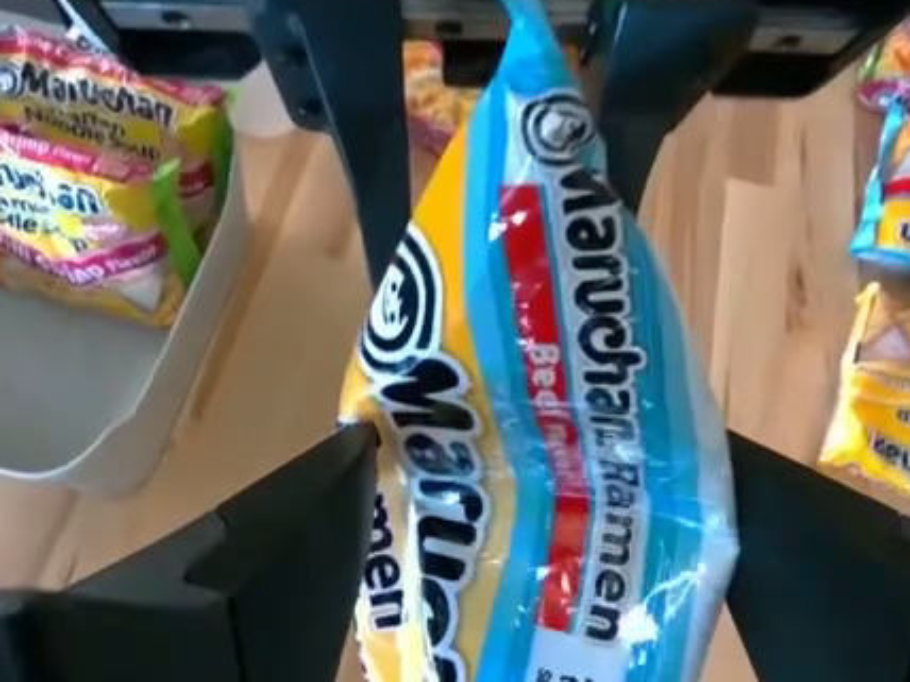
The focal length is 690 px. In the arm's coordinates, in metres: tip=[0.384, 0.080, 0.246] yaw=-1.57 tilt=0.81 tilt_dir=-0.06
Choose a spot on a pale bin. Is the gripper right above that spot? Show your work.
Pale bin: pixel (54, 406)
Spot straight below the gripper: (544, 459)
Offset right in the image: about -0.218 m
Offset up in the image: about 0.095 m
Image right, in the arm's axes = (cos(yaw), sin(yaw)) = (cos(-1.57), sin(-1.57)) = (0.001, -1.000)
Image up, in the arm's axes = (-sin(yaw), cos(yaw)) = (1.000, 0.001)
Move = offset right * image right + offset up * image up = -0.218 * (0.001, -1.000) + 0.095 * (1.000, 0.001) = (0.095, 0.218) m
Target = tip + move = (0.384, 0.080) + (0.095, 0.218) = (0.479, 0.298) m
Distance to move = sqrt(0.095^2 + 0.218^2) = 0.238 m
Lined up (within 0.02 m)? 0.238 >= 0.02, so no
